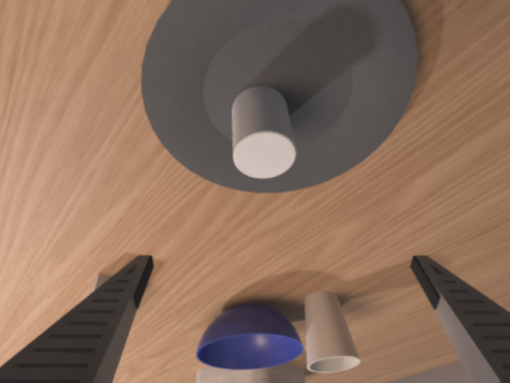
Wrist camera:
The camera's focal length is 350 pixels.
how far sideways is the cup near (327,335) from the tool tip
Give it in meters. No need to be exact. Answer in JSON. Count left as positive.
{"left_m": -0.09}
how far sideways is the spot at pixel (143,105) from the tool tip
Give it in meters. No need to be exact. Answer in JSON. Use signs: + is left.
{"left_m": 0.10}
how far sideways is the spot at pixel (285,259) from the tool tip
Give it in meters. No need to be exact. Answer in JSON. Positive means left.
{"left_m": -0.03}
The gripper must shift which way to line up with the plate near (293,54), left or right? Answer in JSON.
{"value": "right"}
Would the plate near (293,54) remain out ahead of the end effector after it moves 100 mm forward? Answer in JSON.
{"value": true}
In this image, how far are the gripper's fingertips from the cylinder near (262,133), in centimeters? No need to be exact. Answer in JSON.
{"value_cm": 12}
